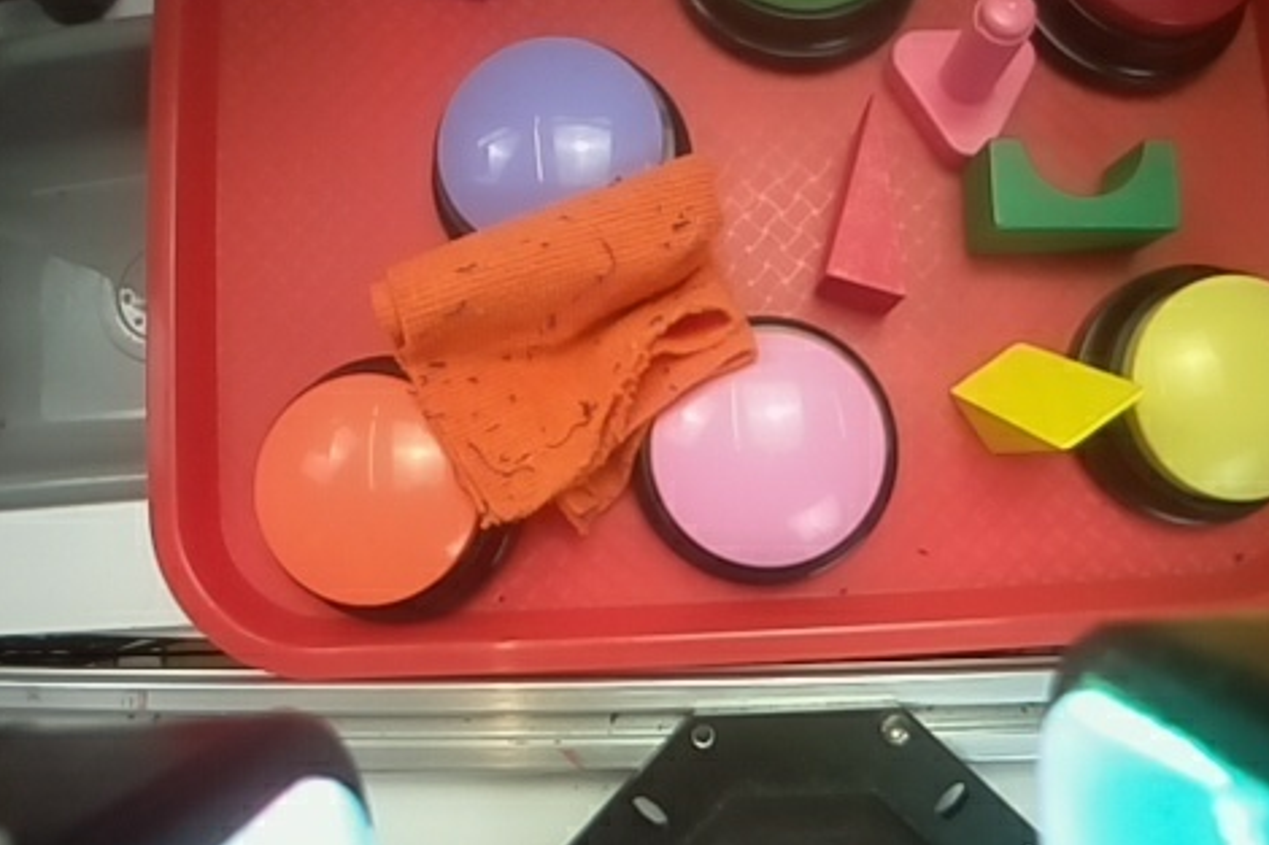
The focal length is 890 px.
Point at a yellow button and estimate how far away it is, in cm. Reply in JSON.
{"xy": [1232, 357], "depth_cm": 26.4}
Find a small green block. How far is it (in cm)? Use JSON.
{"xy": [1016, 214], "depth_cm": 27.5}
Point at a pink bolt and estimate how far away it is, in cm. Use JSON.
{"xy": [1005, 17], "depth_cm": 25.7}
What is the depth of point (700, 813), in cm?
26.7
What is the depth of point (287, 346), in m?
0.302
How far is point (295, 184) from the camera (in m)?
0.306
